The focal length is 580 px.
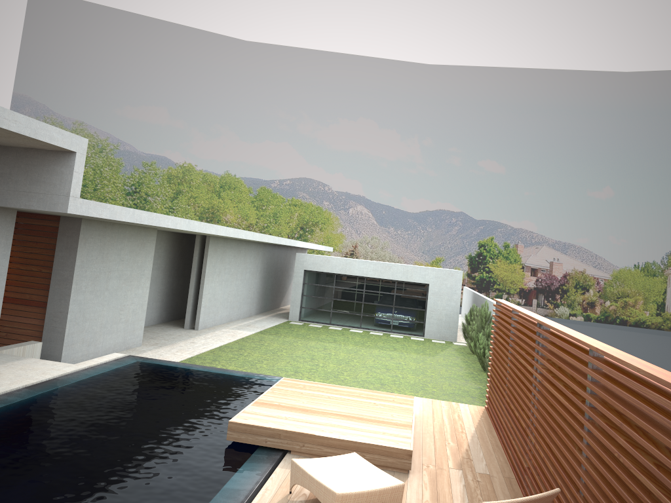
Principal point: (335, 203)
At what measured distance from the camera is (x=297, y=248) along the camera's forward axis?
3105cm

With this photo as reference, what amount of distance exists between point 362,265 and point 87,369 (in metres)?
15.4

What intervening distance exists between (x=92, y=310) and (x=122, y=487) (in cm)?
792

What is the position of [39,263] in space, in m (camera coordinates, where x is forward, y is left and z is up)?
(11.81, 6.03, -1.24)

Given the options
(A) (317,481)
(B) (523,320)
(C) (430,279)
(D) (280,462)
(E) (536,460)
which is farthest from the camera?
(C) (430,279)

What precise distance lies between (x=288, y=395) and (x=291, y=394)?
9 cm

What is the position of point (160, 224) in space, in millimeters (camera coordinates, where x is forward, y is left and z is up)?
(11609, 3501, -429)

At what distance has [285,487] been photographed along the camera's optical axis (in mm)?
5305

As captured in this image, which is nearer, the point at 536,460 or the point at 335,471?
the point at 335,471

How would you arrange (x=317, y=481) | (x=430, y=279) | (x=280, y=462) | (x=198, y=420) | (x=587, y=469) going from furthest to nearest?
1. (x=430, y=279)
2. (x=198, y=420)
3. (x=280, y=462)
4. (x=317, y=481)
5. (x=587, y=469)

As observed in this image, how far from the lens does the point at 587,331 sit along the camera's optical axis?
131 ft

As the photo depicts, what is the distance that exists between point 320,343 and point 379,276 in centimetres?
571

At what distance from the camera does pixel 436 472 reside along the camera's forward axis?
6113mm

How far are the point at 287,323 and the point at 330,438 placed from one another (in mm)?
16976

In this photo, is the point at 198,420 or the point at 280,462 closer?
the point at 280,462

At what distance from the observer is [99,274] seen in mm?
12290

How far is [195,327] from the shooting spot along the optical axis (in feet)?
59.6

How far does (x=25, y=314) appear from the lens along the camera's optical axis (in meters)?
11.7

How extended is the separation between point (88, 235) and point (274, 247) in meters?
14.8

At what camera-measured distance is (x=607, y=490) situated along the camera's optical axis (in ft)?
11.1

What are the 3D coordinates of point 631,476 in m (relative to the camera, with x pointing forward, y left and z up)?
(3.15, -1.61, -1.49)

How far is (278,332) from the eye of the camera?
19.9 meters

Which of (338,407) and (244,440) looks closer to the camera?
(244,440)
